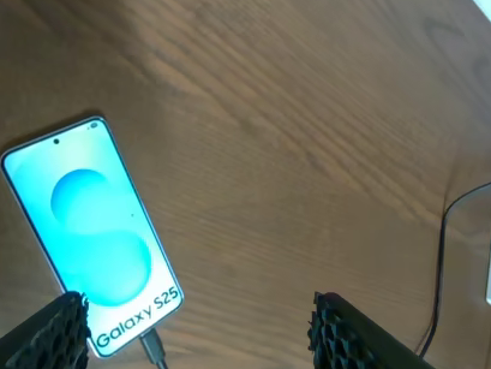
Would a 3 cm slot accommodate the phone widthwise? Write 1 for yes and 0 for no.
0
Along its longest axis, how long is the phone in centimeters?
14.3 cm
Camera distance of the phone in centimeters?
23.9 cm
